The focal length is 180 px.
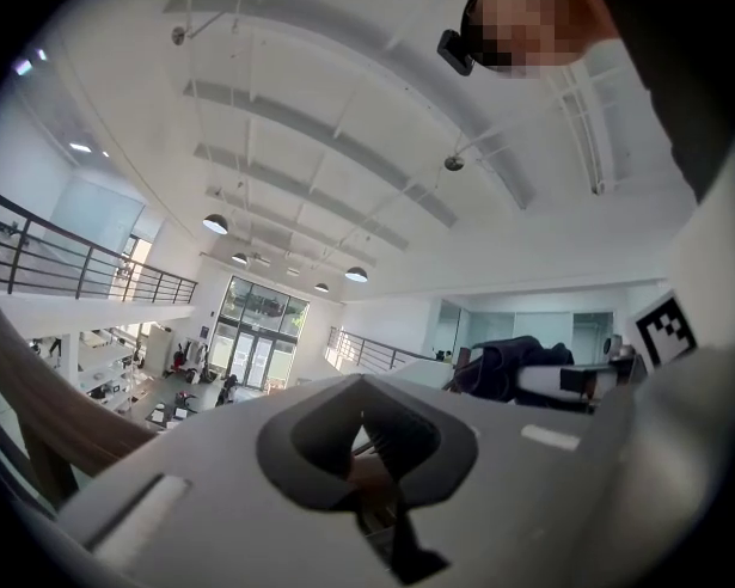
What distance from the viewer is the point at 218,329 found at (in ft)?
17.08

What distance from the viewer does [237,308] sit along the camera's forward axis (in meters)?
5.55

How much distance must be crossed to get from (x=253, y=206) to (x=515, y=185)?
513.4 centimetres

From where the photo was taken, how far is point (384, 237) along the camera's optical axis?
3.90 meters

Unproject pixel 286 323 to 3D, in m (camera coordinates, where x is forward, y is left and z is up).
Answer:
(6.310, 2.989, -1.090)

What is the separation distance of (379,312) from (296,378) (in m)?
4.11

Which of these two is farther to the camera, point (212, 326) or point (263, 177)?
point (212, 326)

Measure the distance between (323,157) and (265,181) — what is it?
4.133 ft

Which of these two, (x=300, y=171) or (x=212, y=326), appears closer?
(x=300, y=171)

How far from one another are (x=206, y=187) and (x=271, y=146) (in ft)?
8.22

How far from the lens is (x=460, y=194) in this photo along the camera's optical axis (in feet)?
8.02

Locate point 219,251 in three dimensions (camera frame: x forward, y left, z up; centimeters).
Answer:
(497.2, 495.2, 141.1)

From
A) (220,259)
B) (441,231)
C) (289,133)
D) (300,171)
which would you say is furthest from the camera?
(220,259)

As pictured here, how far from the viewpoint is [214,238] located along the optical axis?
476.6 cm

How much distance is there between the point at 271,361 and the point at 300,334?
1528 millimetres

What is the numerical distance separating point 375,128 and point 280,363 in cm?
718.8

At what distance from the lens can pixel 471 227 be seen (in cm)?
276.9

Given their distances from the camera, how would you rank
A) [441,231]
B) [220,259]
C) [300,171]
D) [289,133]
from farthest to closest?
[220,259] > [441,231] > [300,171] > [289,133]

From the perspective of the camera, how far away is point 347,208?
3.44m

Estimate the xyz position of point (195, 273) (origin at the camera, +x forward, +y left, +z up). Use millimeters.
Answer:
(4719, 5807, 688)

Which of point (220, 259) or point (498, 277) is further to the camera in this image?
point (220, 259)

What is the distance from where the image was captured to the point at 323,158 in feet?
7.78

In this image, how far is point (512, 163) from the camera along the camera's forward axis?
5.295 feet
